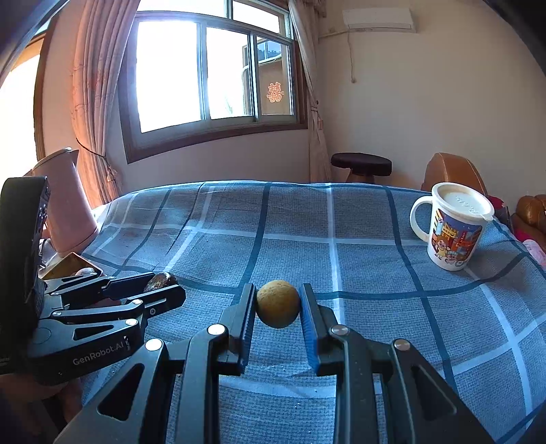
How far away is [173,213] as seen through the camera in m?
0.35

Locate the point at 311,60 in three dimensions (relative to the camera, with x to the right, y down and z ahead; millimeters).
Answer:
(369, -1807, 1582)

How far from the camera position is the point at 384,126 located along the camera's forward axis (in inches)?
70.30

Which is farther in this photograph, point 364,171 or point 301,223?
point 364,171

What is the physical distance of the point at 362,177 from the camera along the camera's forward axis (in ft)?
5.86

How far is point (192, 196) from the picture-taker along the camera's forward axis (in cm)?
36.8

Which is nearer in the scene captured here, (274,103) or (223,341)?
(223,341)

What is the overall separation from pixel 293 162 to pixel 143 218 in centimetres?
191.4

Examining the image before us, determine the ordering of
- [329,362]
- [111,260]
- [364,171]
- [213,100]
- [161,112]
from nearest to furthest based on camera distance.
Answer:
[329,362] → [111,260] → [161,112] → [213,100] → [364,171]

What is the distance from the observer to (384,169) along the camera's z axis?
1.63 m

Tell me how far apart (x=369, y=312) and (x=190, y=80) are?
5.291 feet

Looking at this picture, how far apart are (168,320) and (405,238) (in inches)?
13.04

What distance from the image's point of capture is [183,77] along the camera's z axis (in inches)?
40.24

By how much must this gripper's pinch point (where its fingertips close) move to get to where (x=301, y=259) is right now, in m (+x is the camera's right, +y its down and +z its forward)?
(0.032, -0.006, 0.134)

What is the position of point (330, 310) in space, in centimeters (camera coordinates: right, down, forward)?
(2.7, 3.7, 9.6)

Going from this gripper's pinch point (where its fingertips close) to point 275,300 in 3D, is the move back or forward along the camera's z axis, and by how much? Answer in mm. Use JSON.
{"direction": "back", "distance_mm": 25}

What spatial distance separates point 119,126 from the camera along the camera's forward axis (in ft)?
2.56

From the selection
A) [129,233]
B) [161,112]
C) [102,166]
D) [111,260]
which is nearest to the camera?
[111,260]

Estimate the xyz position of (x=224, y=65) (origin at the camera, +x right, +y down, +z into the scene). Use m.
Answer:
(-0.399, -1.336, 1.217)

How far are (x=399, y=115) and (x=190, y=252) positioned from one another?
2.32 meters

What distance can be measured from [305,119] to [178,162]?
1496 mm

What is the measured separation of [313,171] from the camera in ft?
7.47

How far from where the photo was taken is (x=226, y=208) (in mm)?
342

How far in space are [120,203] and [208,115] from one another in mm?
1155

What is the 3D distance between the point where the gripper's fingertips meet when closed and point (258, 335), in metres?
0.07

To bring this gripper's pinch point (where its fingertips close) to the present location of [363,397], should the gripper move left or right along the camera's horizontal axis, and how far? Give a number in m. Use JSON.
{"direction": "right", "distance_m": 0.024}

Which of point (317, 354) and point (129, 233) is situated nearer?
point (317, 354)
